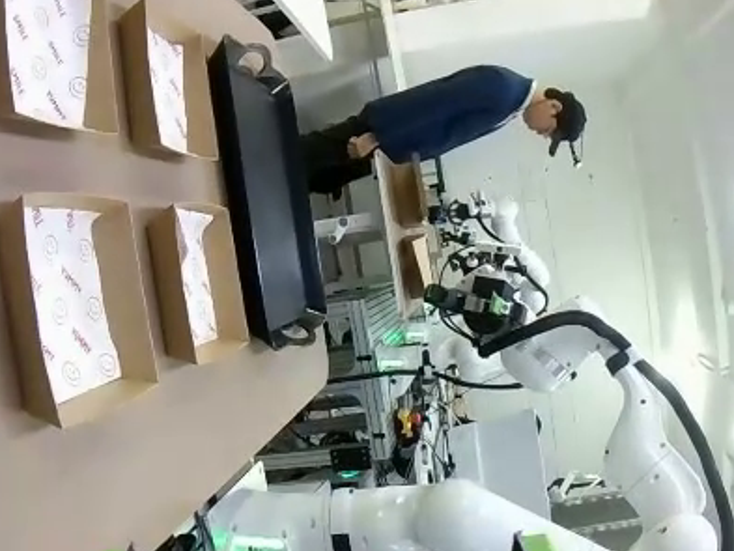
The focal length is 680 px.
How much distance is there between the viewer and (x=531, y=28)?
14.466 ft

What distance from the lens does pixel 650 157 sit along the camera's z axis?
4.613m

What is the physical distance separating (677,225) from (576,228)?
0.741 metres

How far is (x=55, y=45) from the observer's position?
460 millimetres

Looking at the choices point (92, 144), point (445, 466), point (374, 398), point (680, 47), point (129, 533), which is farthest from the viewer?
point (680, 47)

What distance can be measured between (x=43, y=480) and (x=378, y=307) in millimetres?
2406

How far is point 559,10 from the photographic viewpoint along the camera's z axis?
173.32 inches

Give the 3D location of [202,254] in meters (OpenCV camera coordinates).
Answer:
(-0.169, -0.023, 0.684)

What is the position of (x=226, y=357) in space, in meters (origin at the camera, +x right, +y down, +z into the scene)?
(-0.153, 0.089, 0.726)

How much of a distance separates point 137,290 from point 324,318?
570 millimetres

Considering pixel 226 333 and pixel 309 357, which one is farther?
pixel 309 357

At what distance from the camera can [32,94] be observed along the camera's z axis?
423 mm

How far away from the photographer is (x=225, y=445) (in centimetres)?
67.5

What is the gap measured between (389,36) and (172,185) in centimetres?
370.2

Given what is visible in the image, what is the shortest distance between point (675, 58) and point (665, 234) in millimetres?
1279

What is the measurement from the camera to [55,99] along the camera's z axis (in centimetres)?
45.2

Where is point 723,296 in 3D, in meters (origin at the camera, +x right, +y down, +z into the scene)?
(2.173, 0.088, 3.746)

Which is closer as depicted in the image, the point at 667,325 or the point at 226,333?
the point at 226,333

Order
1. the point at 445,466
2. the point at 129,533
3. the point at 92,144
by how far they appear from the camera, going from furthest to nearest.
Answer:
the point at 445,466 → the point at 92,144 → the point at 129,533

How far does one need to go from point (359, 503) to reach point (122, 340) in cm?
58.4

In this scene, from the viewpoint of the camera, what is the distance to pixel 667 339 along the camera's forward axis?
460.5cm

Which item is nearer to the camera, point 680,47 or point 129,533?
point 129,533

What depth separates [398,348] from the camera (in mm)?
2803
